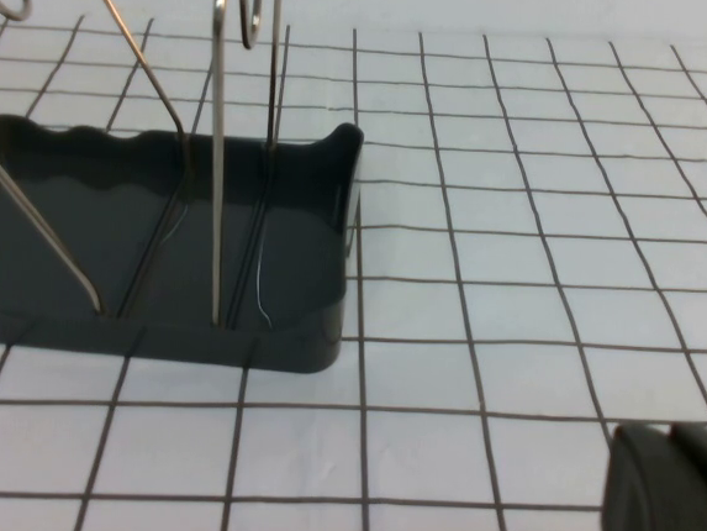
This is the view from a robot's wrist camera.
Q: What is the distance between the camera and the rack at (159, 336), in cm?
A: 30.5 cm
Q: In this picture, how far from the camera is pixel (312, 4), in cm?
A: 55.5 cm
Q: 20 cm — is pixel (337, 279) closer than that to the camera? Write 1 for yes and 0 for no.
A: 0
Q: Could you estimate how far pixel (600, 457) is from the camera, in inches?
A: 11.6 in
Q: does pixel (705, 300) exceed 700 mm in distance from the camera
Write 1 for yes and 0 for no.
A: 0
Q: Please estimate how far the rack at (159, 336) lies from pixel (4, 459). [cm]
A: 7.1 cm
